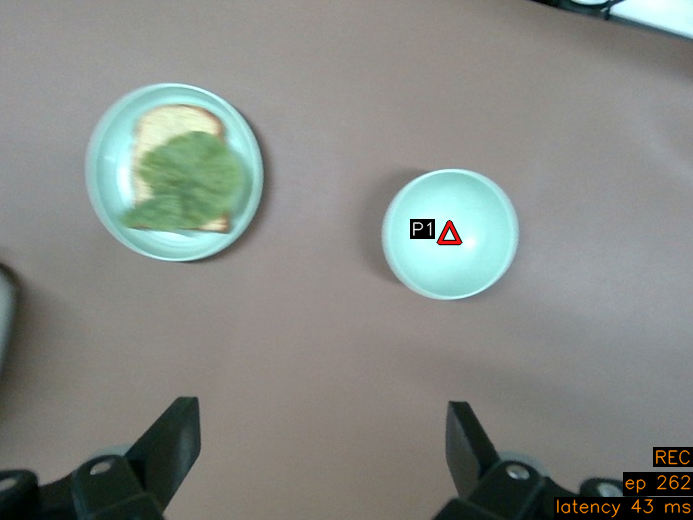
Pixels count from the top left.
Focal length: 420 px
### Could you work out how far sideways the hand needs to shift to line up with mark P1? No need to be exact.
12 cm to the right

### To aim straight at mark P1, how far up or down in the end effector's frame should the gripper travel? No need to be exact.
7 cm up

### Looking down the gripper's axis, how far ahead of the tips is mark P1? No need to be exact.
about 33 cm

